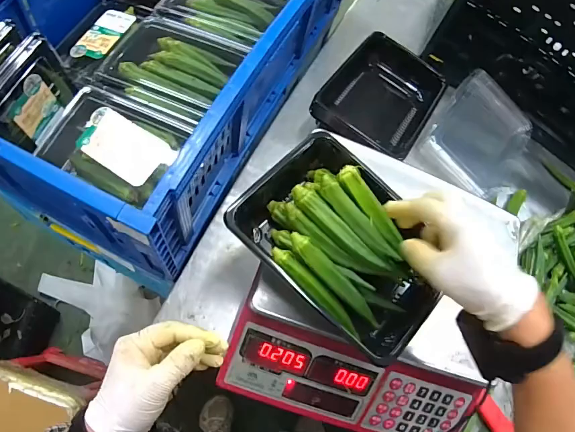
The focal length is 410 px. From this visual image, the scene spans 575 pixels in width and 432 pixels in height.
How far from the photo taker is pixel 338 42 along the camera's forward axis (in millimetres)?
667

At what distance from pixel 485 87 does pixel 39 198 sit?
724mm

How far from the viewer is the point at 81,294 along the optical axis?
1200 mm

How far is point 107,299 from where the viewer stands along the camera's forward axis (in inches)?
47.37

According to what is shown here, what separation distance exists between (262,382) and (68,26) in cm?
61.5

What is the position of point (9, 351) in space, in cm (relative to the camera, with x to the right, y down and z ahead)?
(-83.3, 38.8, 97.4)

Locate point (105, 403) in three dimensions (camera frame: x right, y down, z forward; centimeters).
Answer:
(-13.6, 13.8, 26.2)

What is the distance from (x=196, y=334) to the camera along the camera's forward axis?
31.5 centimetres

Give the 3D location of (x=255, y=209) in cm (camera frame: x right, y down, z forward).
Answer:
(-3.2, -0.7, 40.9)

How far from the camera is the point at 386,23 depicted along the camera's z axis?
0.703 meters

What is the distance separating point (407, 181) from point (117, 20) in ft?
1.684

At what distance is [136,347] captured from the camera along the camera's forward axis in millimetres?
293

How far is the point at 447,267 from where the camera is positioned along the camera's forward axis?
0.286 m

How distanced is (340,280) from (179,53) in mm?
370

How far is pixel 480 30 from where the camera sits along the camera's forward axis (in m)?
0.760

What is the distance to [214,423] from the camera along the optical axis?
43.49 inches
